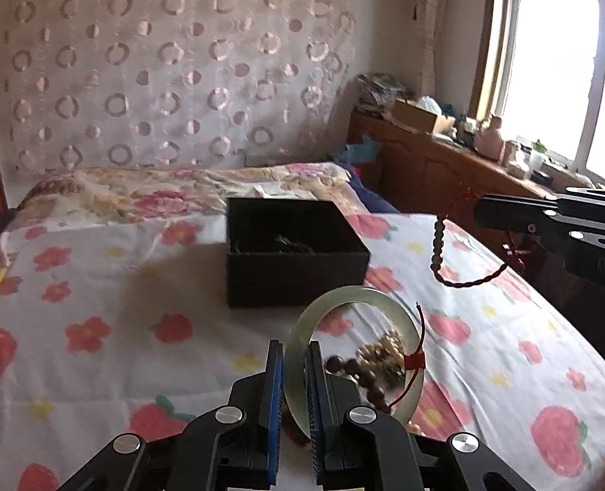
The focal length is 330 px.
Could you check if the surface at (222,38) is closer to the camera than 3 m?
Yes.

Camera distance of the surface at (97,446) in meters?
0.15 m.

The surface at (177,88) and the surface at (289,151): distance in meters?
0.87 m.

